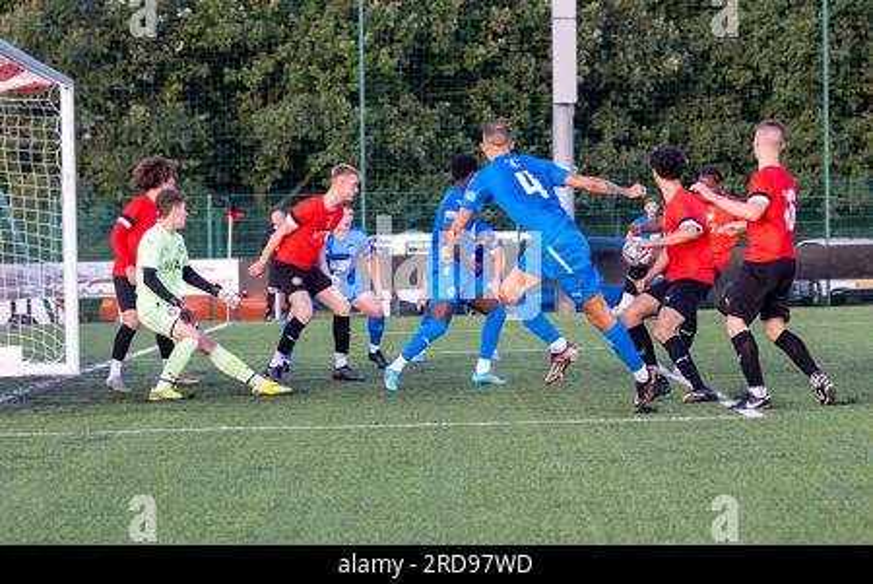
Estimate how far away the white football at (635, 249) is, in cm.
1530.1
